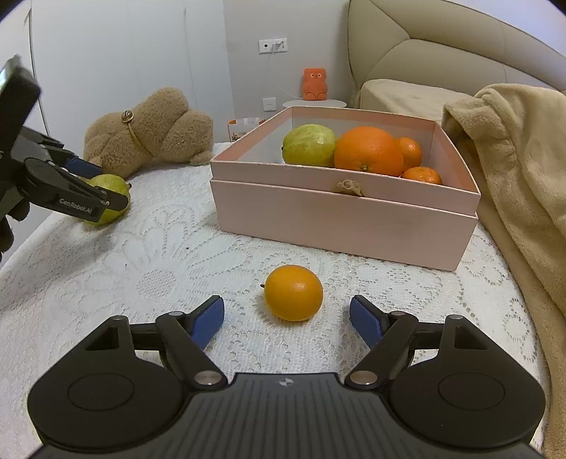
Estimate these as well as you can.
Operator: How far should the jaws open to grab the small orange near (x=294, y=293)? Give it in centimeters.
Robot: Best guess: 3.4 cm.
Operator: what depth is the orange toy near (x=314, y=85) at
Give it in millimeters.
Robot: The depth is 1323 mm.
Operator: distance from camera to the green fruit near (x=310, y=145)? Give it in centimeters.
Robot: I'd say 26.1 cm.
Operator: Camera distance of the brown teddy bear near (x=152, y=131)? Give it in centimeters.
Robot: Estimated at 30.6 cm.
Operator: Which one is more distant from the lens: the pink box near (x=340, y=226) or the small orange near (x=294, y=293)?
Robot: The pink box, it's more distant.
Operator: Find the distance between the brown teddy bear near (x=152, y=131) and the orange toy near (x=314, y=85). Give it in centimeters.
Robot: That's roughly 130.2 cm.
